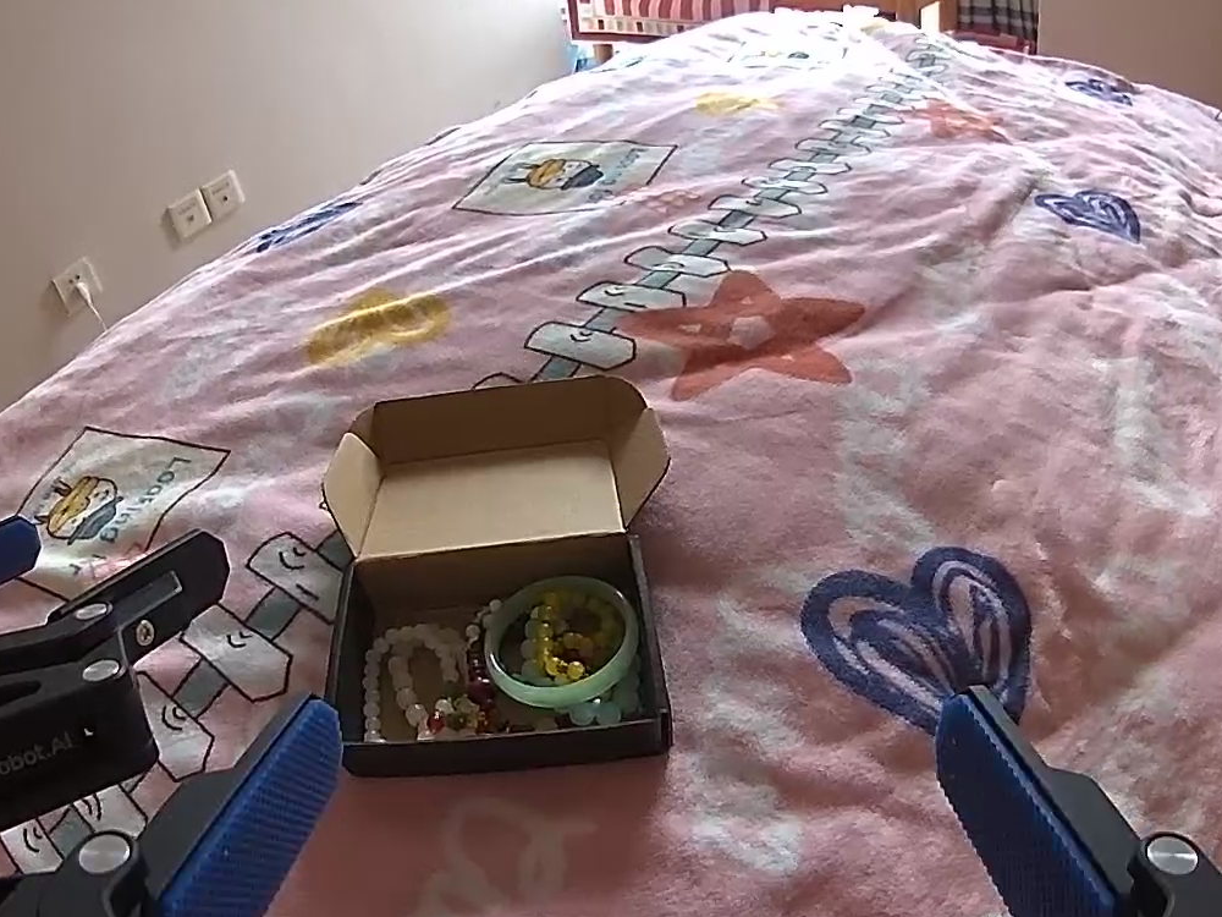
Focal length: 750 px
(1) Width of the small cardboard box near x=469, y=497 please.
Solution: 15.4 cm
(2) From the camera, how far is the pink patterned bedspread near x=1060, y=386?
Solution: 45.0 cm
(3) What's the distance to the small cardboard box near x=469, y=497 from the camera position?
Solution: 41.2 cm
